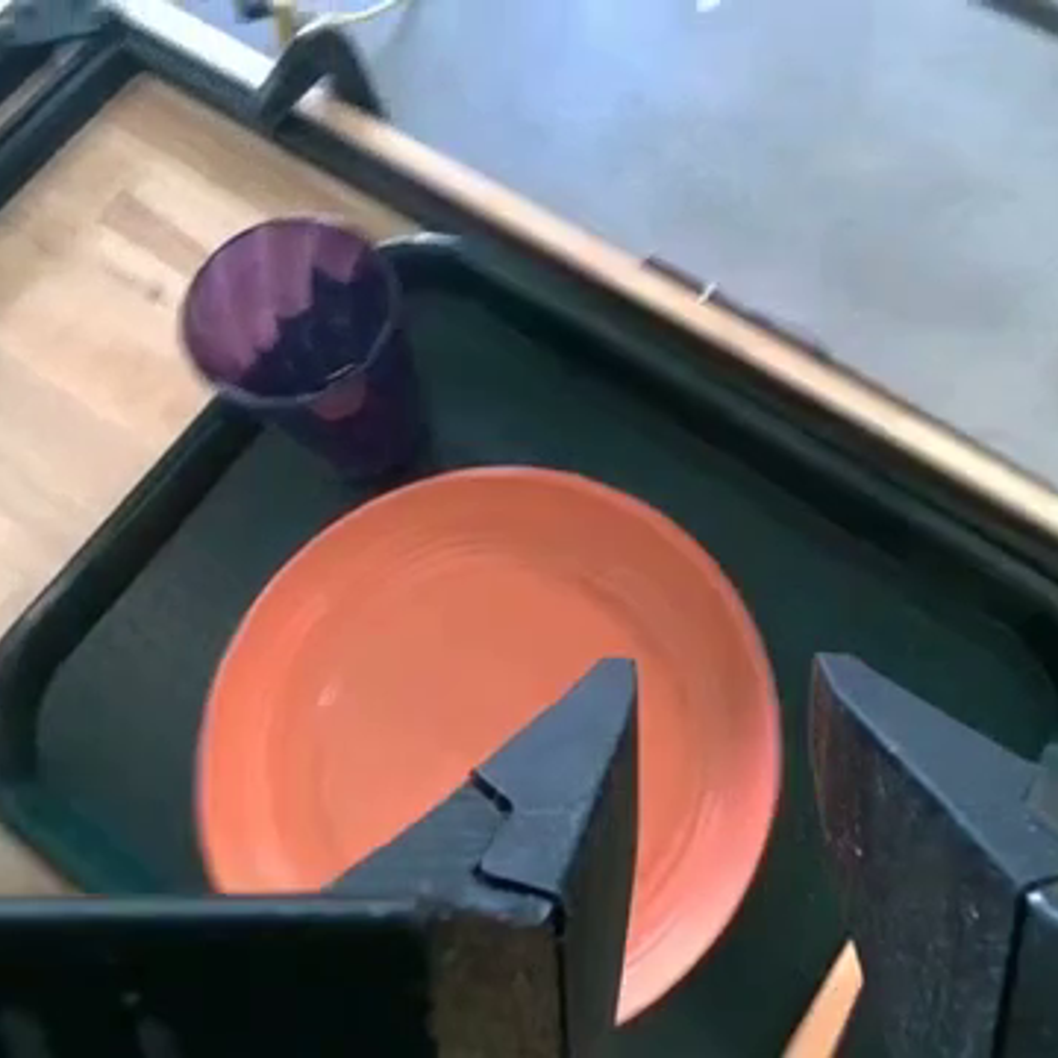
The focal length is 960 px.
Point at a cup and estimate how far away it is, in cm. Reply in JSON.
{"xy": [295, 342], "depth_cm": 44.3}
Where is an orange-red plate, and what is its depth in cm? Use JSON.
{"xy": [504, 574], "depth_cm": 46.0}
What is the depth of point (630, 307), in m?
0.50
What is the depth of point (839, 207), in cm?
151.4
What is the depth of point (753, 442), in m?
0.47
